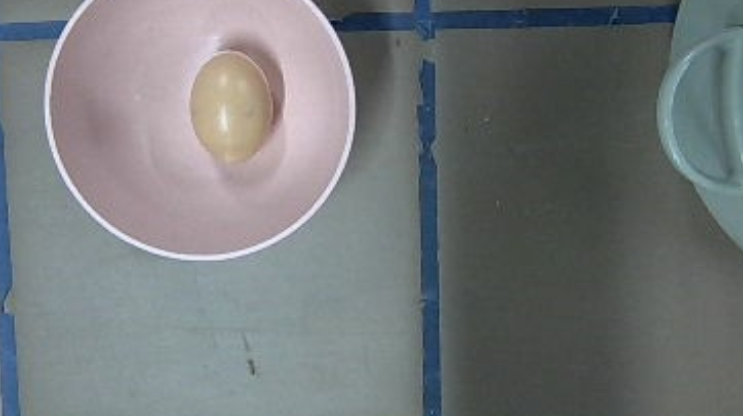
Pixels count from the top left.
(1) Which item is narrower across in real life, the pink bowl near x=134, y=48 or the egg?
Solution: the egg
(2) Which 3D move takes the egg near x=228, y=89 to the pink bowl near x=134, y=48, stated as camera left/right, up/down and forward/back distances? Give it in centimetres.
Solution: left 5.2 centimetres, up 2.2 centimetres and forward 1.6 centimetres
